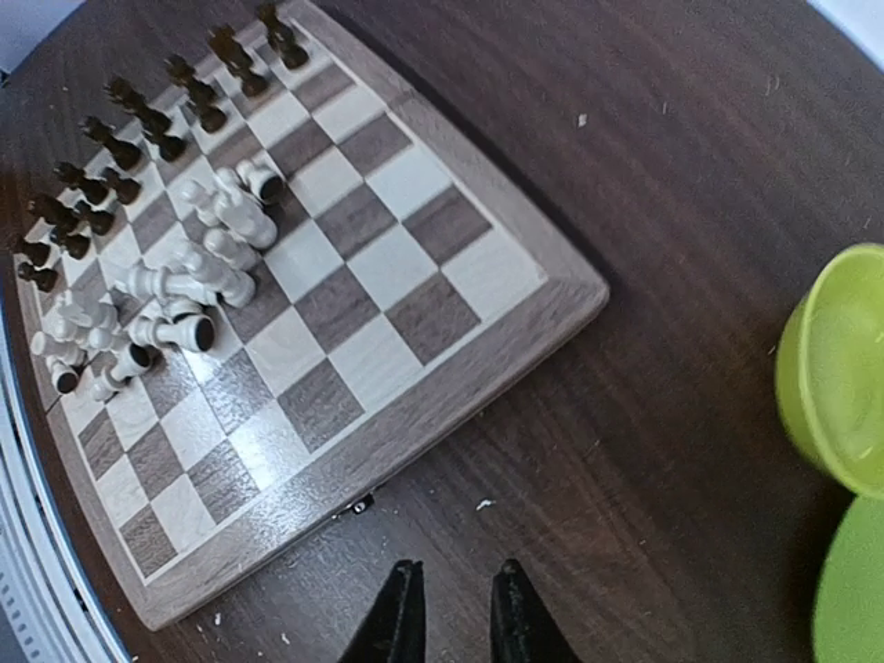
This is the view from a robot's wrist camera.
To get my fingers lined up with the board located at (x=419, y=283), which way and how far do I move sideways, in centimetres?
left by 1.5 centimetres
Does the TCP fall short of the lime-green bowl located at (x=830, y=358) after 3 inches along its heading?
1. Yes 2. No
1
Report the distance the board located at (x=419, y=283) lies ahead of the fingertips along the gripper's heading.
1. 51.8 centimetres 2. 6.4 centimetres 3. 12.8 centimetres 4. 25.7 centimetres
3
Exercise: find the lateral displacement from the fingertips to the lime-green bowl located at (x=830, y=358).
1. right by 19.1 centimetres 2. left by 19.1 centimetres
1
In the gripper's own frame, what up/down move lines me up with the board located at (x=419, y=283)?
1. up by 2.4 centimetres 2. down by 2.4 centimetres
1
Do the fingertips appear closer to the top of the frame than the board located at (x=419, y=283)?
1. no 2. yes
1
